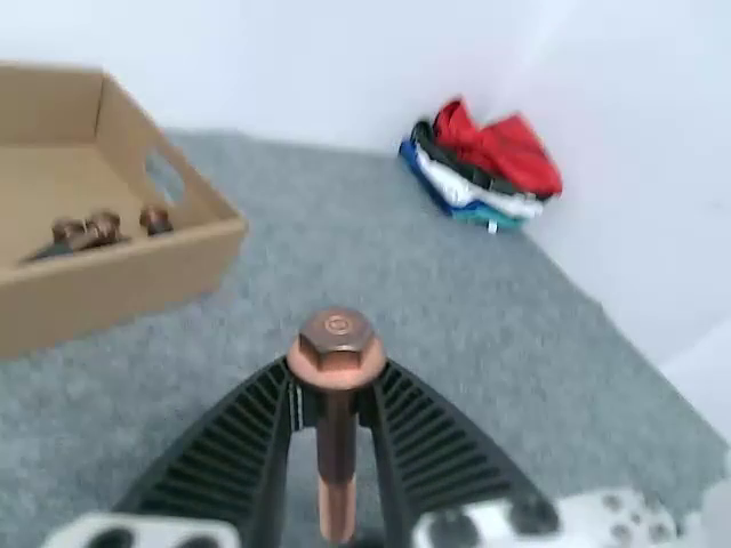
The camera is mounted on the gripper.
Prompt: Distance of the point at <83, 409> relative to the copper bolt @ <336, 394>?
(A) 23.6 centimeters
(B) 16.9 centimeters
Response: B

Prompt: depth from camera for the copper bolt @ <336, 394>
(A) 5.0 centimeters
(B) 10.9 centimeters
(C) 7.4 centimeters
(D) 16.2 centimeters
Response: B

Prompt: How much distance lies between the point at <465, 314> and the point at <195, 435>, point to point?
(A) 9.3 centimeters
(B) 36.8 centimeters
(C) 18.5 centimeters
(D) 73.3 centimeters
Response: B

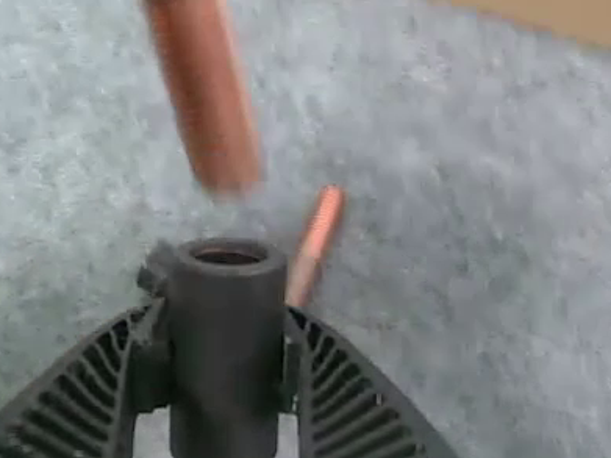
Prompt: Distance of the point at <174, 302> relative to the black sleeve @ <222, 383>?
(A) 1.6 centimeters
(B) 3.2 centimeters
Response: A

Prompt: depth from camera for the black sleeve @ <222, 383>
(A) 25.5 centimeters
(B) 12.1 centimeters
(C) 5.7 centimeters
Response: B

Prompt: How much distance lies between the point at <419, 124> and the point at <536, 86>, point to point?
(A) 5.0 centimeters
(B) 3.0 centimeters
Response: A

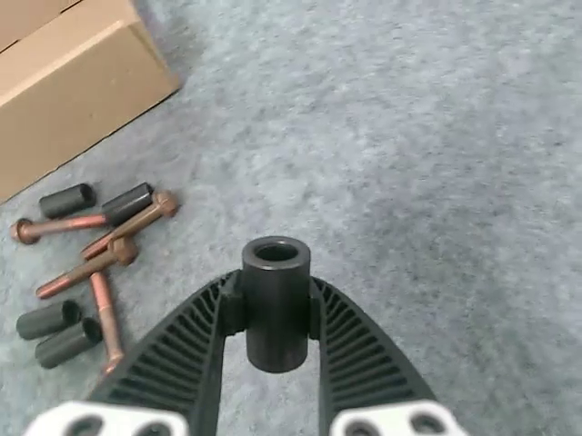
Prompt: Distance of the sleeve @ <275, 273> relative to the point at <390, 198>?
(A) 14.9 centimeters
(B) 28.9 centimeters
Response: A

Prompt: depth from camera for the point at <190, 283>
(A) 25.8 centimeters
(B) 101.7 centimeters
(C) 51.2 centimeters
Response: A

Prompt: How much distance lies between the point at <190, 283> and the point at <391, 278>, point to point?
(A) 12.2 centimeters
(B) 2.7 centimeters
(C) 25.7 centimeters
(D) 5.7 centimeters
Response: A

